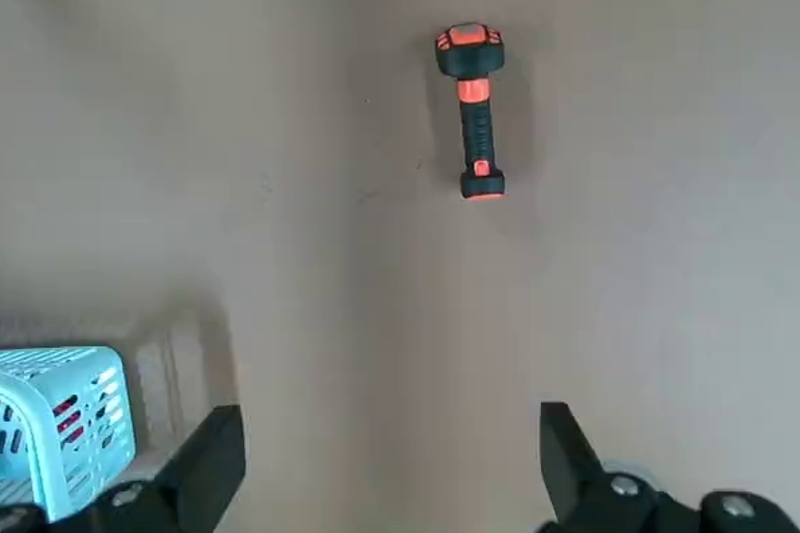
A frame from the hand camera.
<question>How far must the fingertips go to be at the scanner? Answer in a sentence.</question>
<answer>It's 42.4 centimeters.</answer>
